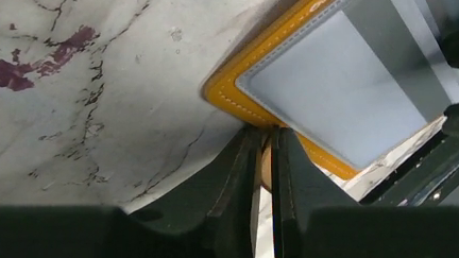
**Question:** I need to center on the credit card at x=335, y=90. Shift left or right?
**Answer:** right

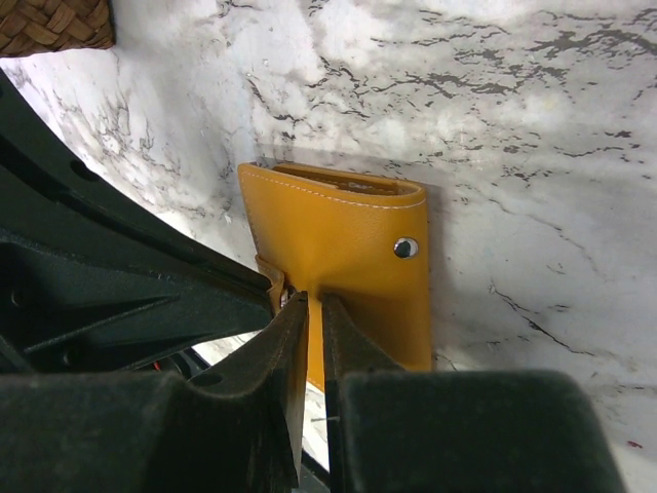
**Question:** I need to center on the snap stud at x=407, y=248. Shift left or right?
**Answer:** right

